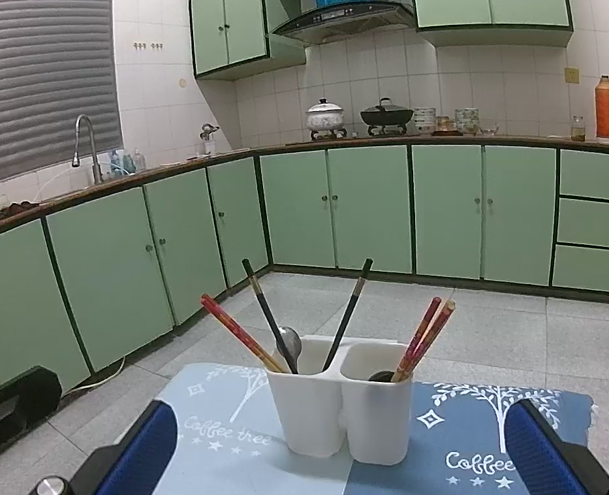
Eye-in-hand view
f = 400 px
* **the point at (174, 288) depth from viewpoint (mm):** 1839
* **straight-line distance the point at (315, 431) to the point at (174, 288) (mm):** 1573
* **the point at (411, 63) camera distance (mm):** 2240
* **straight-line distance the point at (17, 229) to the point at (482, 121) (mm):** 2392
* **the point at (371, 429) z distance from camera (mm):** 369
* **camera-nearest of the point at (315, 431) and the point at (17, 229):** point at (315, 431)
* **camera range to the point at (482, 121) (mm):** 2138
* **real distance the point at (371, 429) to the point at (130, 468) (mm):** 335
